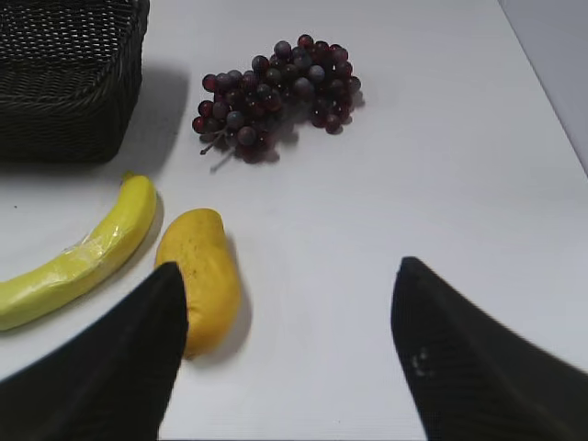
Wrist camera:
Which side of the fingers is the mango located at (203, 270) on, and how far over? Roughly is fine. Left by 6cm
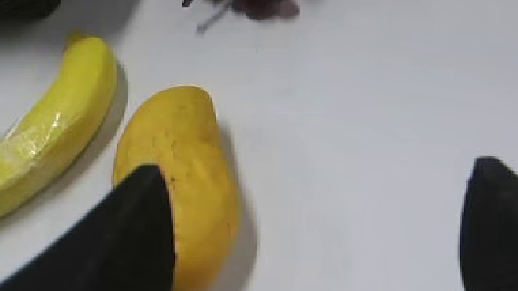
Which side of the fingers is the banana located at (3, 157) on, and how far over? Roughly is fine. Left by 15cm
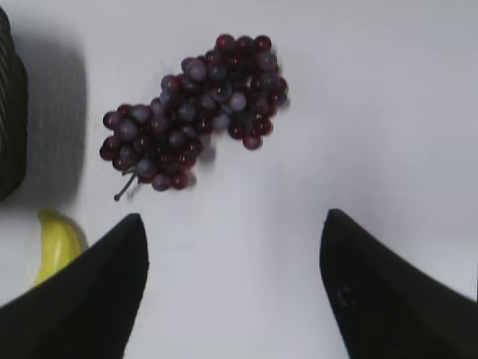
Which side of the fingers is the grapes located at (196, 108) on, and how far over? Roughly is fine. Left by 3cm
